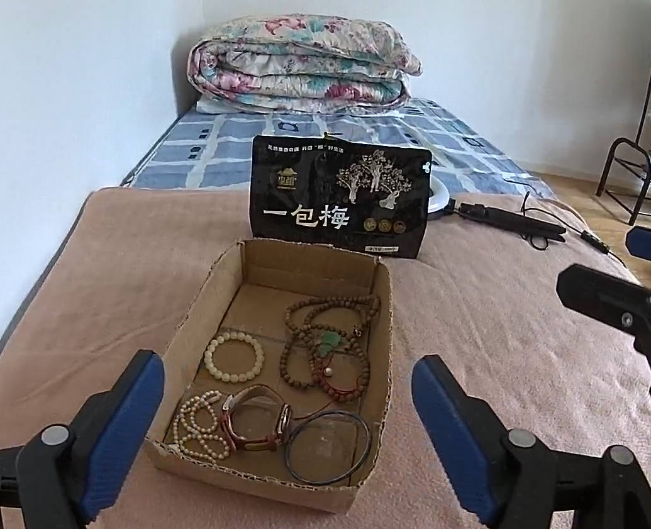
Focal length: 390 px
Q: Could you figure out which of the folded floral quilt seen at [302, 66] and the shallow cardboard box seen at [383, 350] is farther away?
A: the folded floral quilt
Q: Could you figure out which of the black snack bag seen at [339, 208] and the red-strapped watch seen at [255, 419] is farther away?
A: the black snack bag
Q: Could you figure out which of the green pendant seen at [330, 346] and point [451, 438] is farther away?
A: the green pendant seen at [330, 346]
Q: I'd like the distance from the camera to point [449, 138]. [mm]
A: 1130 mm
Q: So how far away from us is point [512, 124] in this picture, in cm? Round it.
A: 178 cm
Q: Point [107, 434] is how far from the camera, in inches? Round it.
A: 3 in
